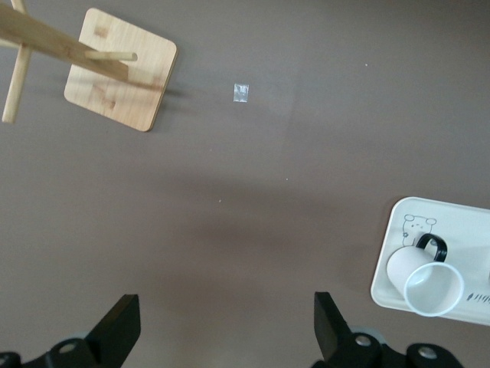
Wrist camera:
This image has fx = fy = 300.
I'm wondering whether the cup is less wide than 4 centimetres. Yes or no? No.
Estimate how far from the lens the cup is. Use centimetres. Round it. Write numbers in words. Fifty-four centimetres.
